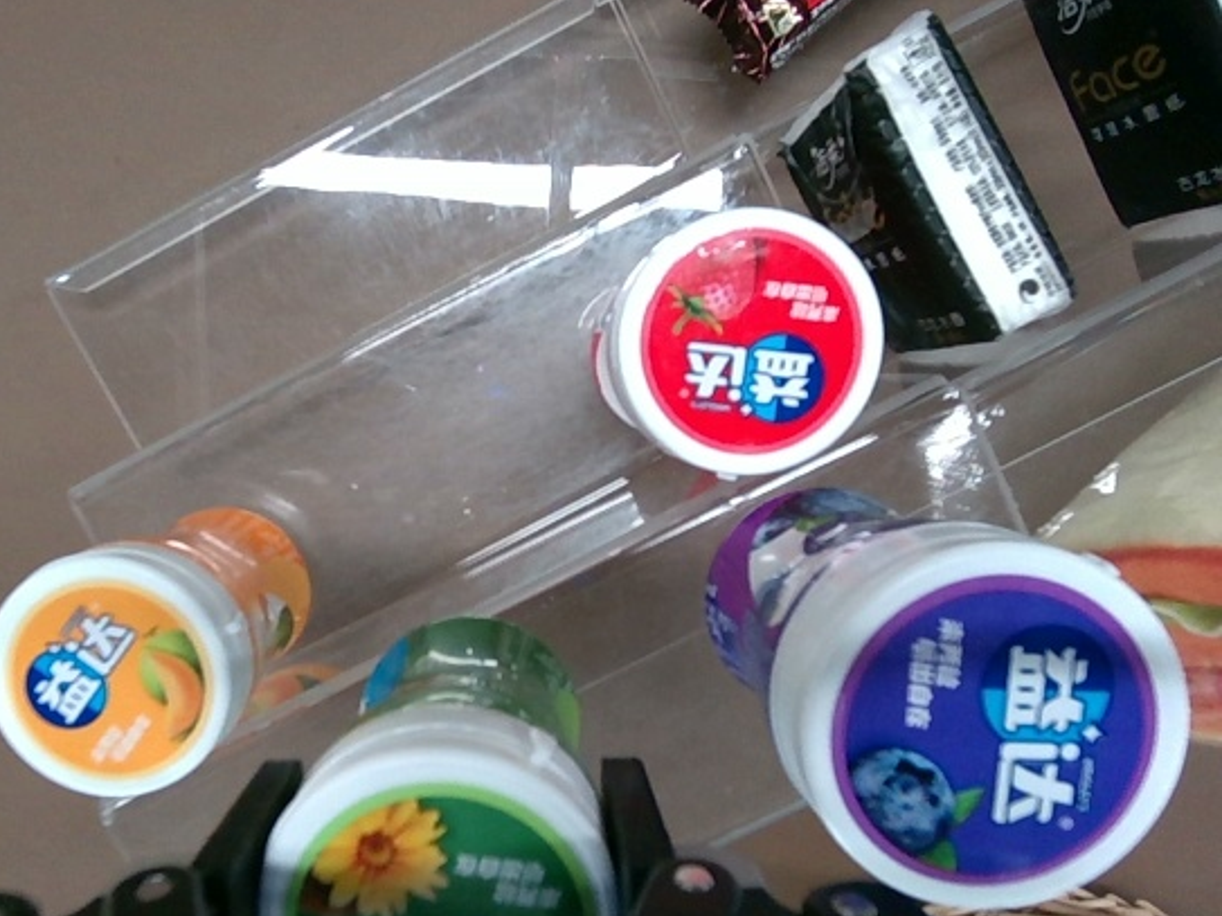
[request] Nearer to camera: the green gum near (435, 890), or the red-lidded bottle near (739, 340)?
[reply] The green gum
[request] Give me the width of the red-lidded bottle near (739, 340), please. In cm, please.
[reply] 5.5 centimeters
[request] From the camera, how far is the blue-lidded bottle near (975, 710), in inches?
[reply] 4.7 inches
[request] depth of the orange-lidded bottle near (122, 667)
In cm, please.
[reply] 18.5 centimeters
